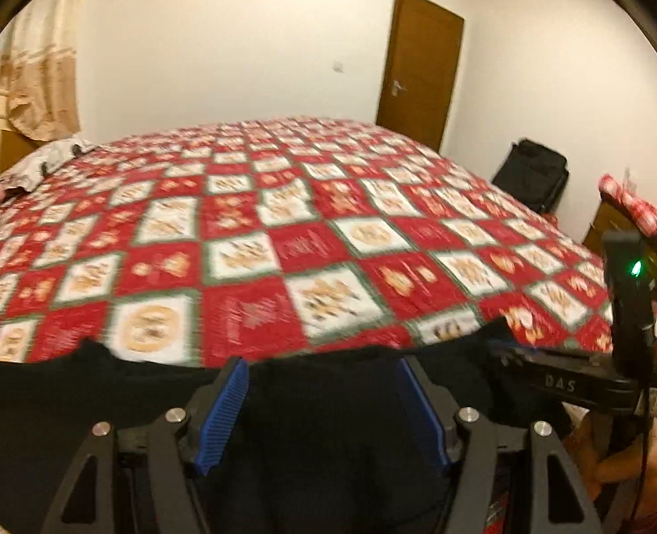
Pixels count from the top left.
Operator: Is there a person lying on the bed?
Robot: No, nobody is lying on the bed.
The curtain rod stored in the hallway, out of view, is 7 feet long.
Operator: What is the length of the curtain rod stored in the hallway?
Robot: 7 feet
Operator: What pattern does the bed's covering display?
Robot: It displays a patchwork-like pattern of red and white squares with decorative motifs.
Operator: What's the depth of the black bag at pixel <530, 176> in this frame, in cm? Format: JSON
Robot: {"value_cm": 167.4}
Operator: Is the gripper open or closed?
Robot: It is open.
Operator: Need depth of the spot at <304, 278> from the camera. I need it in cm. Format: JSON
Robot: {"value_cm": 28.2}
